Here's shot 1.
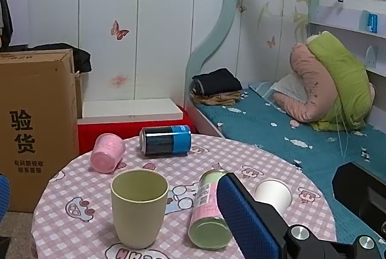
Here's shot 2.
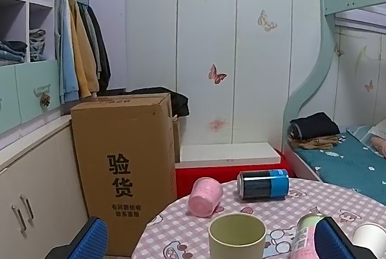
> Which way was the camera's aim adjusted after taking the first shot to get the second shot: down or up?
up
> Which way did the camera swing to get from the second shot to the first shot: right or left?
right
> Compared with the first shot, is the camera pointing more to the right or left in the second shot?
left
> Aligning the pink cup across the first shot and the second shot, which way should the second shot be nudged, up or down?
up
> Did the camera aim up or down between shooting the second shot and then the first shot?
down
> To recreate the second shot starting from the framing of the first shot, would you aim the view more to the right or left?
left
